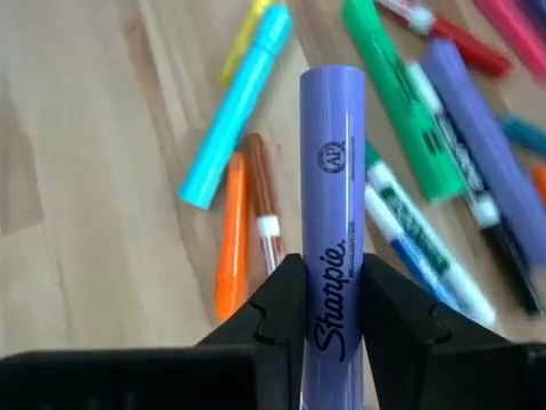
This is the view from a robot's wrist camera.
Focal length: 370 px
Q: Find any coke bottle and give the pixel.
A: not in this picture
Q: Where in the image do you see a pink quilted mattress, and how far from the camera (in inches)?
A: pink quilted mattress not visible
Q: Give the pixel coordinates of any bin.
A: no bin in view
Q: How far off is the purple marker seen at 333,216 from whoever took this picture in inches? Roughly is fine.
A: 4
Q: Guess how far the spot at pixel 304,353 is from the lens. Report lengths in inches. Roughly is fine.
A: 4
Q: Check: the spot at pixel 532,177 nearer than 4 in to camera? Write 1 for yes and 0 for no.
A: 0
